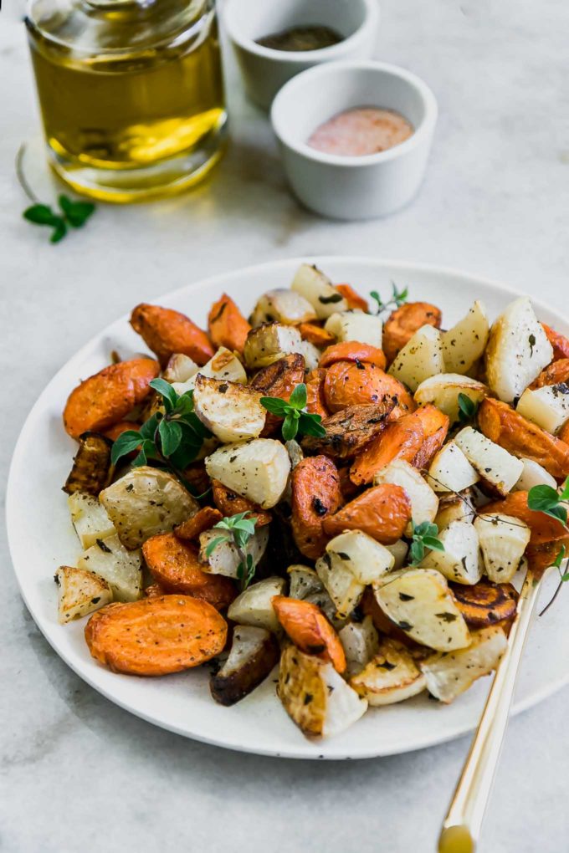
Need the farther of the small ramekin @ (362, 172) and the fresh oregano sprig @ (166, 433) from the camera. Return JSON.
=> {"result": "small ramekin"}
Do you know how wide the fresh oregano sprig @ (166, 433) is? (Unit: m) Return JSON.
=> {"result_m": 0.031}
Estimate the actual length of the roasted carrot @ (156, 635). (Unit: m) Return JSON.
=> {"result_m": 0.042}
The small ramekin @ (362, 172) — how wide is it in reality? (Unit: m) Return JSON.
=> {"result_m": 0.065}
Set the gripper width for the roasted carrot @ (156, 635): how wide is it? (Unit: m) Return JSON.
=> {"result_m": 0.023}
